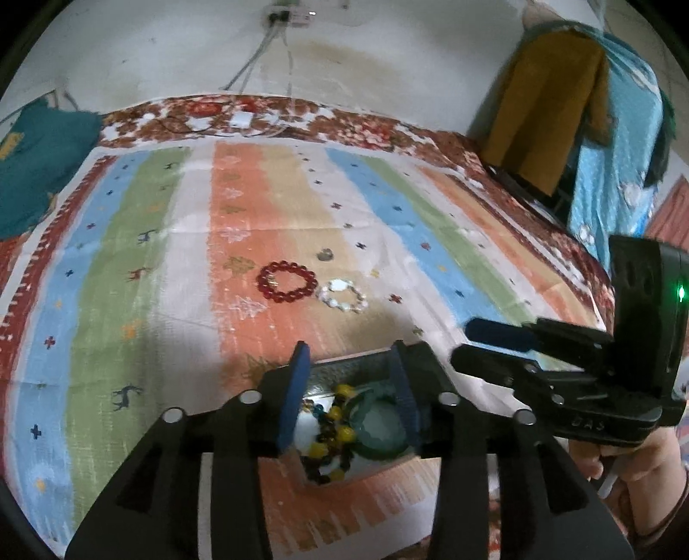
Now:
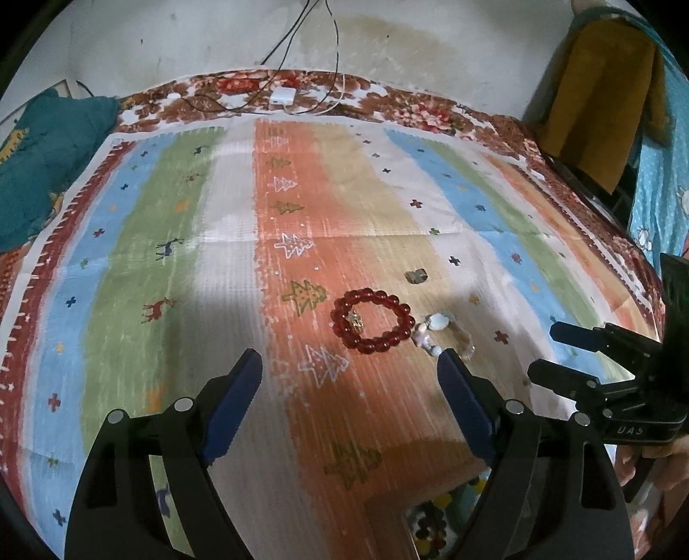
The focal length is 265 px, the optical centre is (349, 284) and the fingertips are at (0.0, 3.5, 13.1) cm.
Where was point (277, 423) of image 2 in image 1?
[210, 341]
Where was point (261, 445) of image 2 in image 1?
[198, 354]
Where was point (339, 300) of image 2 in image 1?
[262, 268]
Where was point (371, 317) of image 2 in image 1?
[285, 280]
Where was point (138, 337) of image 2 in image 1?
[122, 292]
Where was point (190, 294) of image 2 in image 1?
[161, 264]
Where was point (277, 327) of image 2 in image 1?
[219, 284]
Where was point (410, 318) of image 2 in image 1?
[314, 281]
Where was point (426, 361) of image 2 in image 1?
[325, 309]
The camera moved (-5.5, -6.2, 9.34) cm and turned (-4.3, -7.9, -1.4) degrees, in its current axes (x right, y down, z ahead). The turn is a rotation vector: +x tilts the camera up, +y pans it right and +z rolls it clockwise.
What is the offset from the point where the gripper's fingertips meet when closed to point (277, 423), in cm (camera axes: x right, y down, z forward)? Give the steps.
Same point in image 1: (210, 341)
Lens distortion: too large to triangulate
Depth ≈ 16.3 cm
Right of the camera ≈ -5.1 cm
Down from the camera ≈ 9.7 cm
From the fingertips = (right, down, depth) − fingertips = (-5.1, 9.7, 16.3) − (0.0, 3.5, 13.1) = (-5.1, 6.2, 3.2) cm
Between the fingers? no
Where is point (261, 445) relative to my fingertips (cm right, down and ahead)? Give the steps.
Same point in image 1: (198, 354)
Lens distortion: too large to triangulate
Depth ≈ 15.0 cm
Right of the camera ≈ -6.0 cm
Down from the camera ≈ 11.0 cm
From the fingertips = (right, down, depth) − fingertips = (-6.0, 11.0, 15.0) − (0.0, 3.5, 13.1) = (-6.0, 7.5, 1.9) cm
Between the fingers? no
